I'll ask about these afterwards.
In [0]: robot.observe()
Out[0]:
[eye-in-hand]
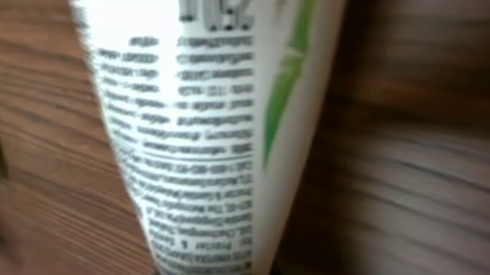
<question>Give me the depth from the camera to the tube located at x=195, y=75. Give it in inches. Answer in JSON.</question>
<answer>{"result_in": 2}</answer>
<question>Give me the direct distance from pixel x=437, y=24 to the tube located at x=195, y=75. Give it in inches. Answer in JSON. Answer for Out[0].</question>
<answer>{"result_in": 2}</answer>
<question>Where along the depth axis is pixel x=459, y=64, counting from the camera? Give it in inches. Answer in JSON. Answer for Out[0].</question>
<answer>{"result_in": 4}</answer>
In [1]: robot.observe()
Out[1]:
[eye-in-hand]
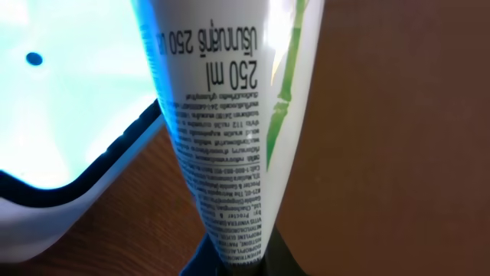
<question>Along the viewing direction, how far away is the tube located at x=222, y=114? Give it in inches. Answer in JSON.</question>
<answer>{"result_in": 2}</answer>
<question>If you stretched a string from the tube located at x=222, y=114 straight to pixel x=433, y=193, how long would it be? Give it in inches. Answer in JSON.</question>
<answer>{"result_in": 12}</answer>
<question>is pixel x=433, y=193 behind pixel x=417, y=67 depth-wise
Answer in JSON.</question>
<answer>{"result": true}</answer>
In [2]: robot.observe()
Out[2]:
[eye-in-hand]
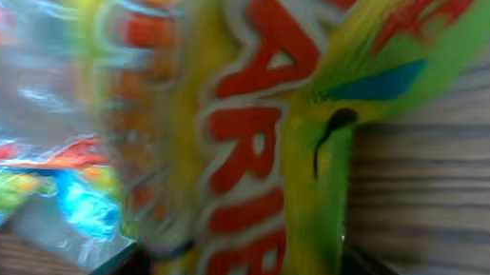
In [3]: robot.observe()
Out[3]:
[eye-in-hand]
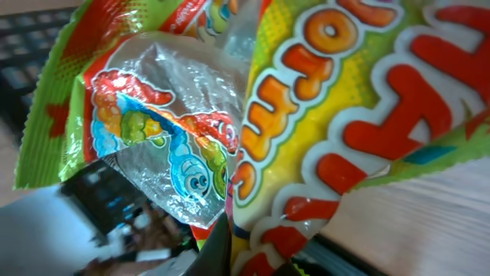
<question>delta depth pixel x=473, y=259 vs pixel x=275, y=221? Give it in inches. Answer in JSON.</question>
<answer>{"result_in": 7}</answer>
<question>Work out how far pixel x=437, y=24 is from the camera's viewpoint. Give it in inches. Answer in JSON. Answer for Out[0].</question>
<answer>{"result_in": 3}</answer>
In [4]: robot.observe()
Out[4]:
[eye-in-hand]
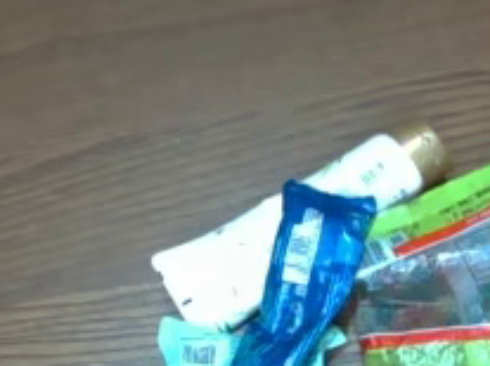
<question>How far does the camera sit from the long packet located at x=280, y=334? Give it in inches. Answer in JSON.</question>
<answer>{"result_in": 19}</answer>
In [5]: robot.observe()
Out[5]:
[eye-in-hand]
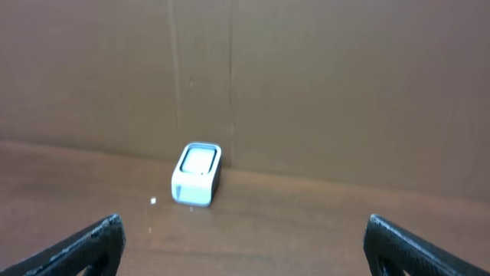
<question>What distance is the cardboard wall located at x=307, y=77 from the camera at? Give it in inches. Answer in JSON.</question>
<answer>{"result_in": 21}</answer>
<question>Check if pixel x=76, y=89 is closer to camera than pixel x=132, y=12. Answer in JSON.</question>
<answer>{"result": false}</answer>
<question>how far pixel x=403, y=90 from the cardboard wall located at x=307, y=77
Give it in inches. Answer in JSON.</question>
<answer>{"result_in": 8}</answer>
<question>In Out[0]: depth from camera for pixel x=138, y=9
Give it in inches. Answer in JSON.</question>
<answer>{"result_in": 2}</answer>
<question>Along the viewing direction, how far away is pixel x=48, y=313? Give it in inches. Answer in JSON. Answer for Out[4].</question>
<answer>{"result_in": 21}</answer>
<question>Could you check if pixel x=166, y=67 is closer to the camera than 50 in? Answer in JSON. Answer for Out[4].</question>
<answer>{"result": true}</answer>
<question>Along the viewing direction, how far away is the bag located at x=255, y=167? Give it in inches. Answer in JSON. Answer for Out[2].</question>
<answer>{"result_in": 3}</answer>
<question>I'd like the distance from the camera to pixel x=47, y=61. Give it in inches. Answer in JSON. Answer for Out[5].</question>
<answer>{"result_in": 26}</answer>
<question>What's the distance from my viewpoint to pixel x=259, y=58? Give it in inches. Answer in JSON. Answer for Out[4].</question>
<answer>{"result_in": 24}</answer>
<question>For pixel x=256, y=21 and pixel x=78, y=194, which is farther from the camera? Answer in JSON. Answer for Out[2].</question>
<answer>{"result": "pixel x=78, y=194"}</answer>
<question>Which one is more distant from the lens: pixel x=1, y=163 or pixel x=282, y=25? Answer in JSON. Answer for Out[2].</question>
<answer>{"result": "pixel x=1, y=163"}</answer>
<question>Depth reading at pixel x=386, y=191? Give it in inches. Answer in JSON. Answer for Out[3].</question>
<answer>{"result_in": 11}</answer>
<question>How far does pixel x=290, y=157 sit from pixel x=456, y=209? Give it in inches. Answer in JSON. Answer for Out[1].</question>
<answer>{"result_in": 12}</answer>
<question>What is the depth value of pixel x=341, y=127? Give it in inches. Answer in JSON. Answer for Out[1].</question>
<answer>{"result_in": 9}</answer>
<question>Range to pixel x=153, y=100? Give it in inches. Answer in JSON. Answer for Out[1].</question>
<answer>{"result_in": 4}</answer>
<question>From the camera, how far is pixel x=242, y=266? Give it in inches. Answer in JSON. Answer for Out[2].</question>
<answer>{"result_in": 3}</answer>
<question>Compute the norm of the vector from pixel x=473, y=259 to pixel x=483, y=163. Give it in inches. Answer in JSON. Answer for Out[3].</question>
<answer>{"result_in": 4}</answer>
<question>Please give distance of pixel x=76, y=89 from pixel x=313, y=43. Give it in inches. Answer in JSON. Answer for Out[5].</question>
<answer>{"result_in": 25}</answer>
